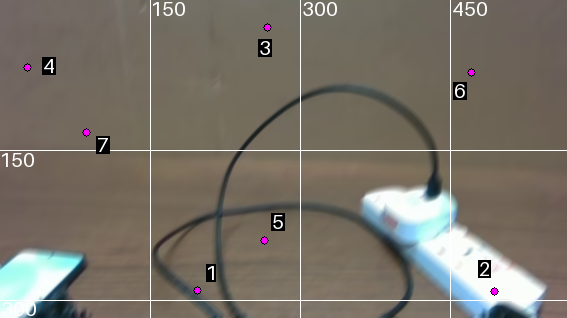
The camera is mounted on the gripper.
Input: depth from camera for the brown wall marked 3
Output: 56.3 cm.
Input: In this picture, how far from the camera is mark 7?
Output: 65.9 cm.
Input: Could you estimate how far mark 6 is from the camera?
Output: 55.2 cm.
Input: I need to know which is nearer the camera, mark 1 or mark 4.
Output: Mark 1.
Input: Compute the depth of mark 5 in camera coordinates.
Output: 43.2 cm.
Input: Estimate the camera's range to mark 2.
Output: 32.0 cm.
